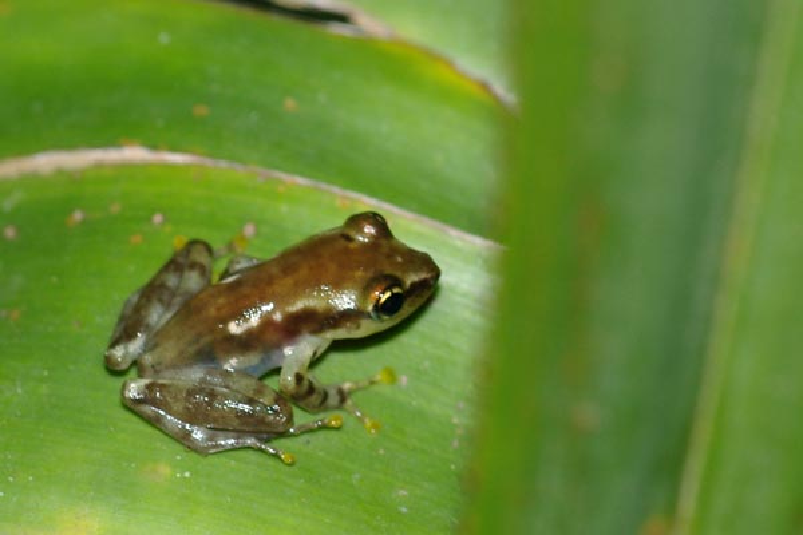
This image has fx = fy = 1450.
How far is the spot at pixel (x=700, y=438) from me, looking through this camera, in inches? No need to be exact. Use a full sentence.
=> In camera coordinates, the spot at pixel (x=700, y=438) has a depth of 2 in.
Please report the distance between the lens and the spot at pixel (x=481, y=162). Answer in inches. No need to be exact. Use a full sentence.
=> The camera is separated from the spot at pixel (x=481, y=162) by 4 in.
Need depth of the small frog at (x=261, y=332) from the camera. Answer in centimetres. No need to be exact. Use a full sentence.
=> Relative to the camera, the small frog at (x=261, y=332) sits at a depth of 10 cm.
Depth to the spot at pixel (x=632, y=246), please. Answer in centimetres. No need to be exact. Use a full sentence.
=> Measured from the camera, the spot at pixel (x=632, y=246) is 5 cm away.
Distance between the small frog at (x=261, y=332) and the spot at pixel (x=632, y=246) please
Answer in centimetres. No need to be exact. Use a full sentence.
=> The Euclidean distance from the small frog at (x=261, y=332) to the spot at pixel (x=632, y=246) measures 5 cm.
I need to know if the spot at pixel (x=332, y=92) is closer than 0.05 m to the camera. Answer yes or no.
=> No
